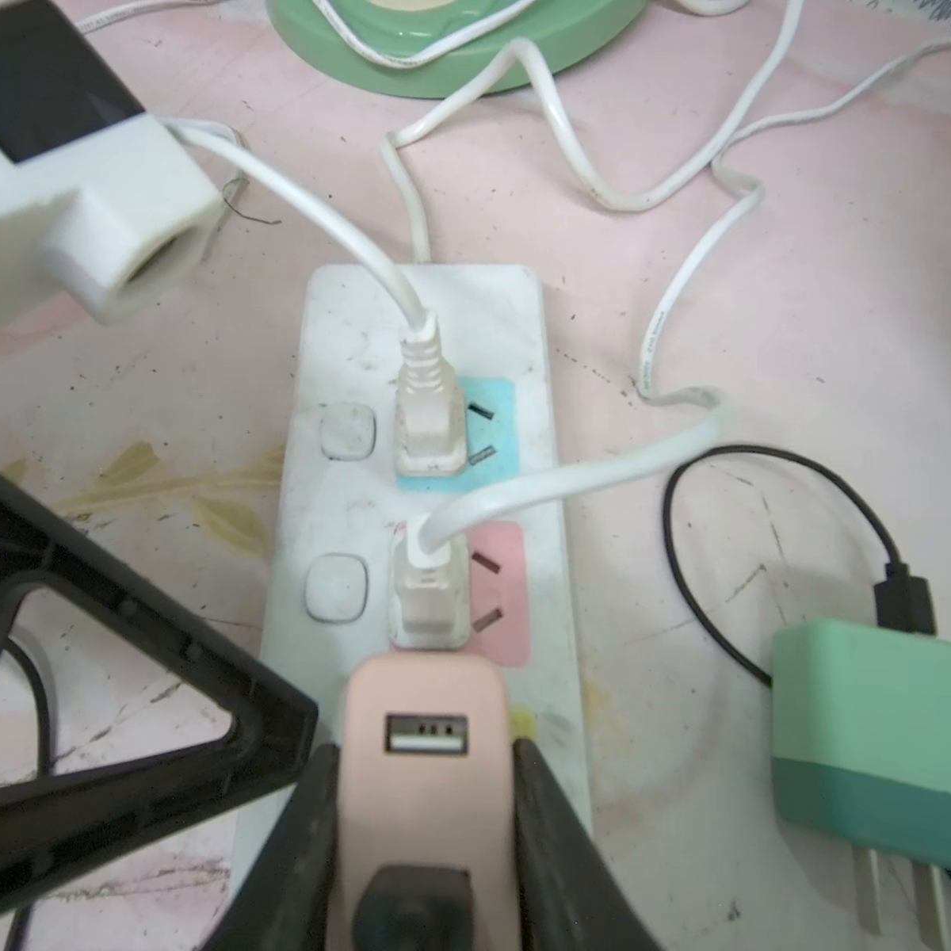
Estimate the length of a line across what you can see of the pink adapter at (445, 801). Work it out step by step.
Physical size ~ 2.6 cm
Edges: (337, 801), (512, 801)
Size in pixels = 512 - 337 = 175 px
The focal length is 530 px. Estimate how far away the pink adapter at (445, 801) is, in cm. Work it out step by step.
Depth = focal length * physical size / size in pixels = 530 * 2.6 / 175 = 7.9 cm
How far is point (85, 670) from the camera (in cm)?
15.7
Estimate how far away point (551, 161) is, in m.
0.23
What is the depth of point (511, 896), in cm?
7.5
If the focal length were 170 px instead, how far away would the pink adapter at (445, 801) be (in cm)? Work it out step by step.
Depth = focal length * physical size / size in pixels = 170 * 2.6 / 175 = 2.5 cm
